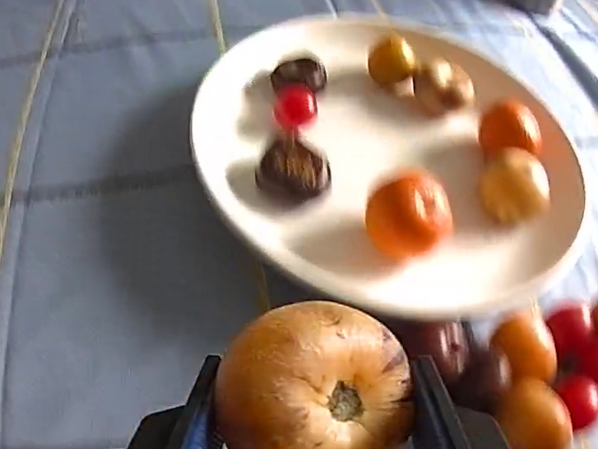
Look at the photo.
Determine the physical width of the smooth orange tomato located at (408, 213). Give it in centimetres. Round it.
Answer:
5 cm.
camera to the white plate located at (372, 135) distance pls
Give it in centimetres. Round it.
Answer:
34 cm.
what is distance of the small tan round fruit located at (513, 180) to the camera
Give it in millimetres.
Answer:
283 mm.
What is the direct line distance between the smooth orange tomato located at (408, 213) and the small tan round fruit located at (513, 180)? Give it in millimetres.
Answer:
82 mm.
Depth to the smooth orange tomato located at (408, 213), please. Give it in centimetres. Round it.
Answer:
25 cm.
